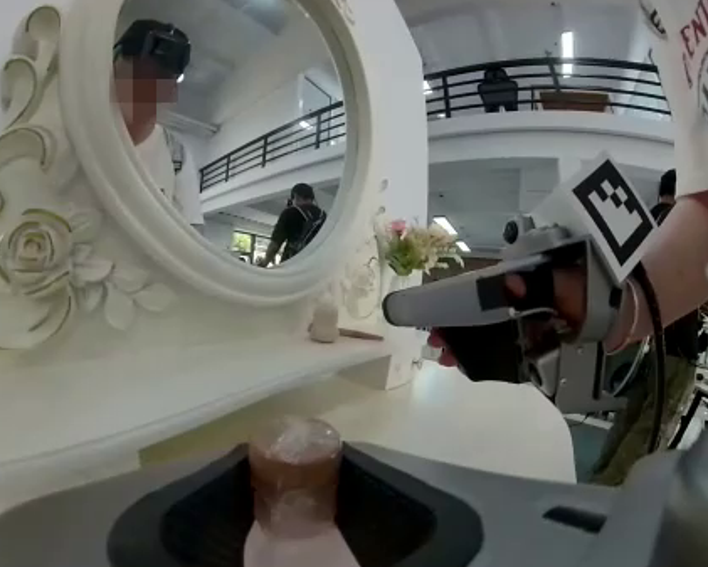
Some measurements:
Input: Can you tell how far the surface at 59,261 is from the camera?
Output: 11.8 cm.
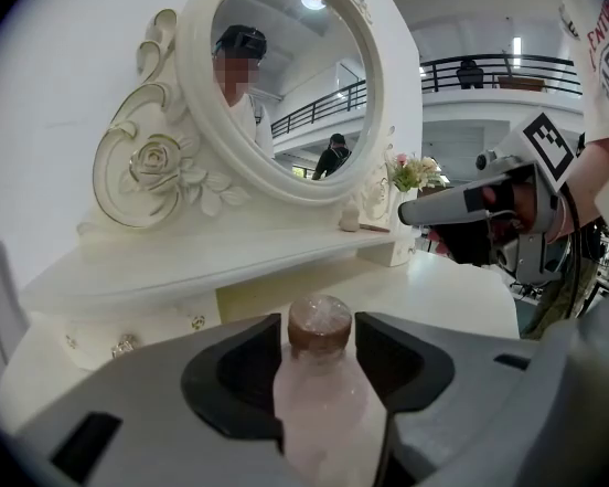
Input: Can you tell how far the surface at 205,149 is from the camera?
Output: 19.0 cm.
